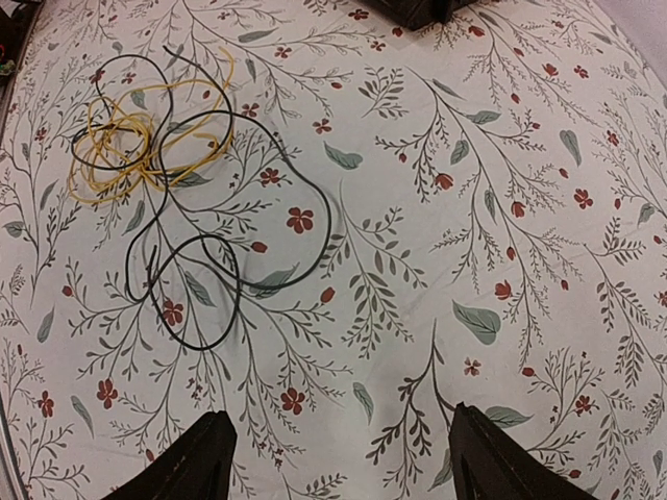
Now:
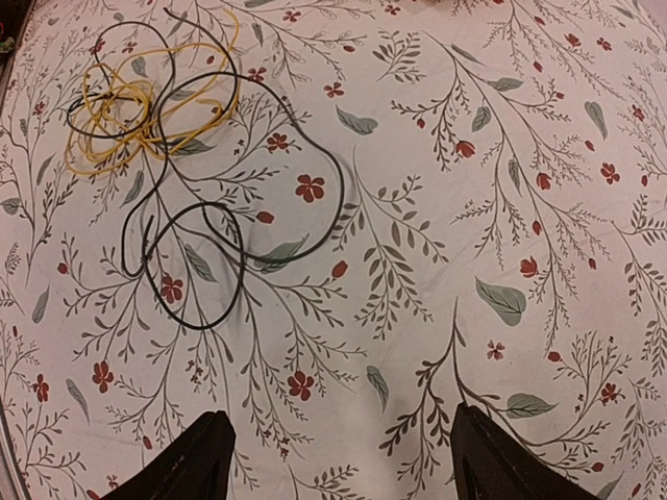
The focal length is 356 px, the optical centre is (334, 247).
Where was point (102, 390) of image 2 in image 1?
[106, 406]
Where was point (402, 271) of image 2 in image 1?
[385, 296]
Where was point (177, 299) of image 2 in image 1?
[178, 322]
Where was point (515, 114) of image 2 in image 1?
[492, 145]
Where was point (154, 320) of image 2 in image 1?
[157, 341]
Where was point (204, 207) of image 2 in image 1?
[203, 239]
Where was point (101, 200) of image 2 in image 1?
[104, 227]
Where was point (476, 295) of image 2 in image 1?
[453, 317]
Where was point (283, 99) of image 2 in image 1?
[275, 135]
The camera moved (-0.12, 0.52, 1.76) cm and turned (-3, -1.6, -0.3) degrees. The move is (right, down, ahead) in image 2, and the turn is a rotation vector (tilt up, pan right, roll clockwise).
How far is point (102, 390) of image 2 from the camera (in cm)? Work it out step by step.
Match in image 1: (106, 406)
Lens distortion: too large to triangulate
Depth ~ 17.1 cm
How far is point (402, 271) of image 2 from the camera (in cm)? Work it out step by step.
Match in image 1: (385, 296)
Lens distortion: small
Without the rotation = (385, 296) rotated by (3, 1.6, 0.3) degrees = (395, 278)
Disparity in x = 395 - 402 = -7 px, too small to triangulate
Depth ~ 18.0 cm
